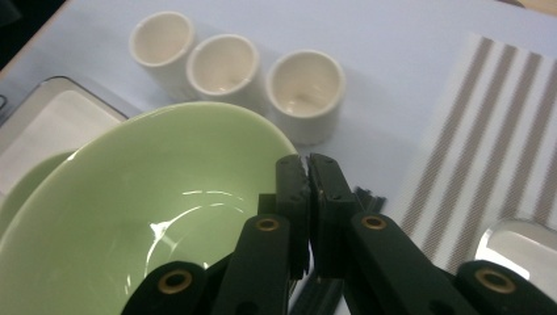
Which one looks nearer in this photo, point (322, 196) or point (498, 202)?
point (322, 196)

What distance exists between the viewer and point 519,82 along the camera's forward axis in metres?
0.28

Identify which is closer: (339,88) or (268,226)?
(268,226)

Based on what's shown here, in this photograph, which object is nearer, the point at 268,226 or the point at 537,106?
the point at 268,226

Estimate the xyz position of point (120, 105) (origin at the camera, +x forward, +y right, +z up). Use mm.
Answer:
(328, -183, 60)

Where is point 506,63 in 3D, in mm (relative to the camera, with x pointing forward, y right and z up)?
(282, 227, 94)

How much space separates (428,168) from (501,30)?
172 mm

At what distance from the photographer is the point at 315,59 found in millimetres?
238

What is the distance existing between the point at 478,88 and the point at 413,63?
0.218 ft

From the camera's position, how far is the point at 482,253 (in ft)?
0.76

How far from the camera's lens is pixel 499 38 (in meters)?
0.29

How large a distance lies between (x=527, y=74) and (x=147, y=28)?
371 millimetres

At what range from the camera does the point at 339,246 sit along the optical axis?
0.253 feet

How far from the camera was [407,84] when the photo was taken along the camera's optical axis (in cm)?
28.9

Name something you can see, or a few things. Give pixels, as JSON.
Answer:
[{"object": "bowl", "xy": [163, 202]}]

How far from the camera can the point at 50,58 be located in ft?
1.20

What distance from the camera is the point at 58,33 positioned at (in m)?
0.38

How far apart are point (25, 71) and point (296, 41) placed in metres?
0.35
